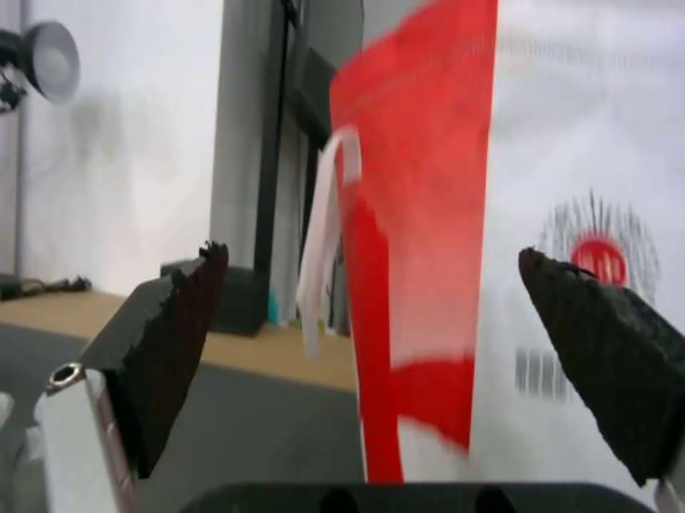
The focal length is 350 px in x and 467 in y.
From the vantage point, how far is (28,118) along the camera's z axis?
0.913m

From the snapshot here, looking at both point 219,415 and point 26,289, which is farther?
point 26,289

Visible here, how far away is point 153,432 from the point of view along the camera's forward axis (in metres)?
0.083

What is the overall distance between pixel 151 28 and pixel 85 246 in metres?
0.455

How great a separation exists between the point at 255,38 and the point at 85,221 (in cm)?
58.9

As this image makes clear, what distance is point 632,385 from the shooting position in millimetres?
78

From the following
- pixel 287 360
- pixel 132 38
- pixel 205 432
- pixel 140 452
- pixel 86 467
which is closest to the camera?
pixel 86 467

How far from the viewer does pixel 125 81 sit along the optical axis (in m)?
0.873

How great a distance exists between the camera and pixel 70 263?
3.011 ft

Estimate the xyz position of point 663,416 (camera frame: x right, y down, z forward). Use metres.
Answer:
(0.067, 0.025, 0.072)

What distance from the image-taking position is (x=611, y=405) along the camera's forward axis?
0.277ft

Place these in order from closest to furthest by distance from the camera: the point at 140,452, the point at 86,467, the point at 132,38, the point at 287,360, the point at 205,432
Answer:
the point at 86,467, the point at 140,452, the point at 205,432, the point at 287,360, the point at 132,38

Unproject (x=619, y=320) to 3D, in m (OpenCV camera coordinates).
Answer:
(0.065, 0.011, 0.081)

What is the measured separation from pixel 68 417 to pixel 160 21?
3.253 feet

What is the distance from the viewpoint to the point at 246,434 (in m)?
0.439

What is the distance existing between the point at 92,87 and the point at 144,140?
0.574 feet

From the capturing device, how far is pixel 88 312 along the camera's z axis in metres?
0.746

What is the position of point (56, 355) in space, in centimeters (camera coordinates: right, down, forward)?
(-45.1, 11.5, 54.4)

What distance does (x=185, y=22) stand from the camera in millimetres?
842

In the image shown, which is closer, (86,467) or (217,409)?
(86,467)

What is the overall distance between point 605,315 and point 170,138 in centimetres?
95.5

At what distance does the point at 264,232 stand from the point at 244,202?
12.0cm

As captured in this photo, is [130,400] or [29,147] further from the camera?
[29,147]
